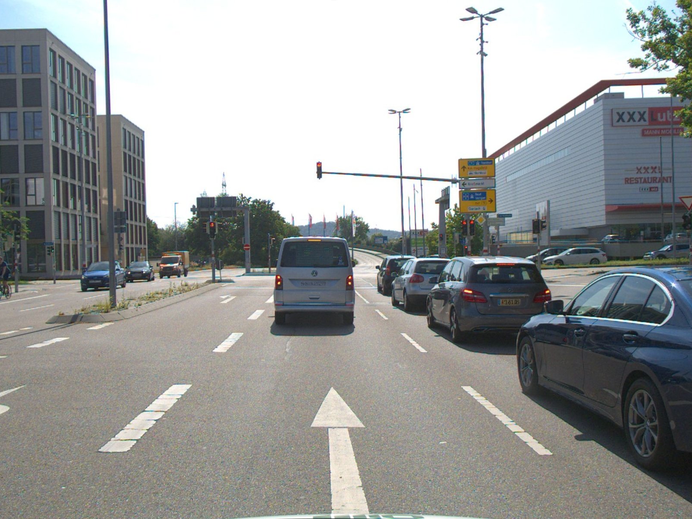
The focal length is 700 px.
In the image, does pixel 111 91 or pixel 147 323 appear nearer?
pixel 147 323

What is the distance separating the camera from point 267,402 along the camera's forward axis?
7.40m

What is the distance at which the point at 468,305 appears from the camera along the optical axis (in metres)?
12.7

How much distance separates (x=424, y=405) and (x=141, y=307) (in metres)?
13.5

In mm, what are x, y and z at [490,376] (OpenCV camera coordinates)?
(1883, 1457, 9135)

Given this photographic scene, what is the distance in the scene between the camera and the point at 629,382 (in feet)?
18.3

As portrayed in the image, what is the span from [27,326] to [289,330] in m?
6.26

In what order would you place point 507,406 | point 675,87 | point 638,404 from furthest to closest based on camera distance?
point 675,87
point 507,406
point 638,404

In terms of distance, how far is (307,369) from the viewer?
9.82m

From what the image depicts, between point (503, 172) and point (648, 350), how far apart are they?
33477 millimetres

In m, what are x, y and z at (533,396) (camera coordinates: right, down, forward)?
(2.11, 1.47, 7.89)

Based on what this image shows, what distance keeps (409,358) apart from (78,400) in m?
5.18

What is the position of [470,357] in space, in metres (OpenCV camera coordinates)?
(1.95, 1.45, 10.94)

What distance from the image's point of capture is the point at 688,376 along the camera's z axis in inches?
190

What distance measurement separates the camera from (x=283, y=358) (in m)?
10.7

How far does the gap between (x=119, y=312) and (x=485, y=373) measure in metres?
11.1

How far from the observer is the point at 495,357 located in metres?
10.9

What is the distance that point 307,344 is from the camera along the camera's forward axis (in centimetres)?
1251

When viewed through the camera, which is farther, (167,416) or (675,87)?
(675,87)

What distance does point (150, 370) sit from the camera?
31.1 feet

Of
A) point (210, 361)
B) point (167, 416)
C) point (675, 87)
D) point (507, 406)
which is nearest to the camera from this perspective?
point (167, 416)

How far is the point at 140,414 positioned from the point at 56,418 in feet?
2.51
